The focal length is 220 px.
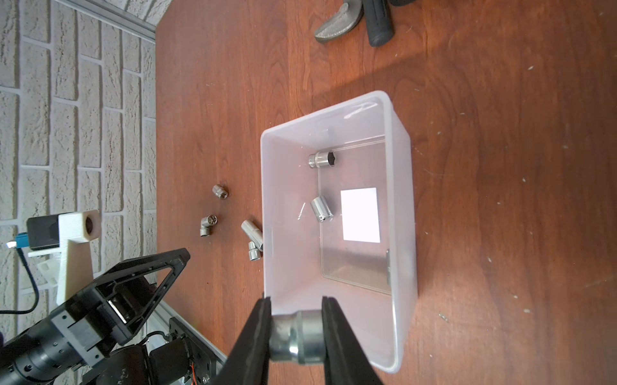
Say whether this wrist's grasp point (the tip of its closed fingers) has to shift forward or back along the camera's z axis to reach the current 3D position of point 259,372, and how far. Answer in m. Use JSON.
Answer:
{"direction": "back", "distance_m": 0.033}

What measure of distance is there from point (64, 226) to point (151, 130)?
1.876ft

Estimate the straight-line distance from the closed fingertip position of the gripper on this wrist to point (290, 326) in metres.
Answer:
0.023

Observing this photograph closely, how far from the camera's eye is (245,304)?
0.326 m

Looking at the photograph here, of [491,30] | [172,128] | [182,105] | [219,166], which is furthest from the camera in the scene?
[172,128]

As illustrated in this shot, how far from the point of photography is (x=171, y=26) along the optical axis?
1.839ft

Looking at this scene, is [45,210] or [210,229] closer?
[210,229]

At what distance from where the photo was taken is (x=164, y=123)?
0.581 metres

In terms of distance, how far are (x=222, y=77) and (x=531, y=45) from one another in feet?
1.245

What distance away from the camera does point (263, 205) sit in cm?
18.4

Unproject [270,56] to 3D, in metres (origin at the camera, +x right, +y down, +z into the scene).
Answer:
(-0.037, -0.165, 0.289)

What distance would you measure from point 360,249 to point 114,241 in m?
0.713

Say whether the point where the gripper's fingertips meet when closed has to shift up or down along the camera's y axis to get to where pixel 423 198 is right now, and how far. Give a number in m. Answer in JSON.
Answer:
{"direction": "up", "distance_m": 0.044}

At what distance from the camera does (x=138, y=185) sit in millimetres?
664

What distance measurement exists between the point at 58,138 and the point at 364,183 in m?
0.765

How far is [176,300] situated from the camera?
1.658ft

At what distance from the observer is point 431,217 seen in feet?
0.536

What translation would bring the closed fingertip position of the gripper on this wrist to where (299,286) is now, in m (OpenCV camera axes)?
(0.000, 0.035, 0.110)

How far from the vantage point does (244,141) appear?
0.332 meters

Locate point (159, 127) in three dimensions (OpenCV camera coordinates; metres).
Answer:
(-0.393, -0.162, 0.611)

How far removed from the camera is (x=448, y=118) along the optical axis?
157 mm

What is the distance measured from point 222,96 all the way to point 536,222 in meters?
0.407

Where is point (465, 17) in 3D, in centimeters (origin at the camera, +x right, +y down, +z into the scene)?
(11.7, -11.2, 15.1)

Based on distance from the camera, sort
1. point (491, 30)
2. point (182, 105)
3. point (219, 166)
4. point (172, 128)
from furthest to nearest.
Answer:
point (172, 128) → point (182, 105) → point (219, 166) → point (491, 30)

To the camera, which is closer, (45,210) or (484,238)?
(484,238)

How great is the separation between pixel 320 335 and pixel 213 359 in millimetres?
406

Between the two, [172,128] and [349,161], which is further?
[172,128]
